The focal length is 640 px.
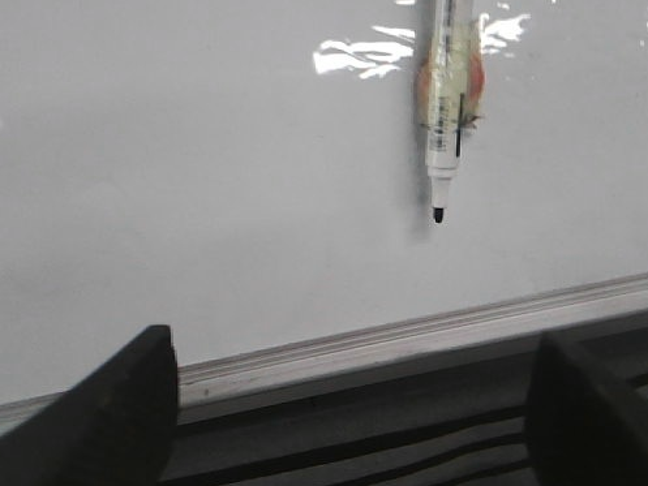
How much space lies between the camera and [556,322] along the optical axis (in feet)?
1.035

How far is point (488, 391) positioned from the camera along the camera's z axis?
1.377 ft

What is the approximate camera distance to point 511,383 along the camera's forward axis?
0.418 m

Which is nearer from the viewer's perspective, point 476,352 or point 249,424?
point 476,352

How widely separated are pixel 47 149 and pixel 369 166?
0.140m

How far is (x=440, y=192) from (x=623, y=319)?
0.124m

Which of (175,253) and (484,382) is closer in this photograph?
(175,253)

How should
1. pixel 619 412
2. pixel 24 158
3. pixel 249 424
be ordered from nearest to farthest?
pixel 619 412, pixel 24 158, pixel 249 424

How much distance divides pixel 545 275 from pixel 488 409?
0.149 m

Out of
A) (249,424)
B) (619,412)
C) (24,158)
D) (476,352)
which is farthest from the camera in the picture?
(249,424)

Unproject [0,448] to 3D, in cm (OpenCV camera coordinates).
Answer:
(-3.7, 2.3, 7.9)

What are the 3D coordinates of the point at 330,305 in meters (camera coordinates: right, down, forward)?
(0.003, 0.029, 0.307)

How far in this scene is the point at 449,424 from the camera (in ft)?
1.416

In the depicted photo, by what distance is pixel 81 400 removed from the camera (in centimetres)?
8.9

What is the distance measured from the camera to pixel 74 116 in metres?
0.279

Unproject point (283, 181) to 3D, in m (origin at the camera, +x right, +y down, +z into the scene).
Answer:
(-0.018, -0.028, 0.292)

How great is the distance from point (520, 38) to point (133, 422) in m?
0.254

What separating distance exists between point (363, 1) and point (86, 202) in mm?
150

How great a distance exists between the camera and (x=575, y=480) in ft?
0.319

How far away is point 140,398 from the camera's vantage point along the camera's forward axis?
0.097 meters

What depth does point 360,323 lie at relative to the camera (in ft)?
1.020

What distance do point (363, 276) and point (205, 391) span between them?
0.090 m

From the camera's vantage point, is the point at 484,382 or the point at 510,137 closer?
the point at 510,137
